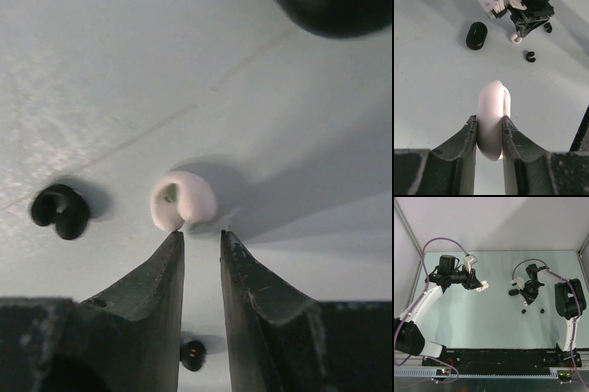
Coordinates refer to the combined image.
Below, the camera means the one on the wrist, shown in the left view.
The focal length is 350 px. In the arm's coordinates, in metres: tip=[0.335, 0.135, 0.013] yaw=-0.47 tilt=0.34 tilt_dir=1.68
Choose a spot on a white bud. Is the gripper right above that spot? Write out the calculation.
White bud: at (198, 198)
Spot straight below the gripper: (203, 234)
Error right in the picture ≈ 0.000 m
Error up in the picture ≈ 0.022 m
Picture right, in the arm's axes = (cos(yaw), sin(yaw)) = (cos(-0.47), sin(-0.47)) = (0.892, -0.453)
Picture up, in the arm's axes = (-sin(yaw), cos(yaw)) = (0.453, 0.892)
Move = error right × picture right + error up × picture up = 0.000 × (0.892, -0.453) + 0.022 × (0.453, 0.892) = (0.010, 0.020) m
Goal = tip + move = (0.335, 0.135) + (0.010, 0.020) = (0.345, 0.155) m
Length of the move = √(0.010² + 0.020²) = 0.022 m
Lined up (within 0.02 m)? 0.022 ≥ 0.02, so no
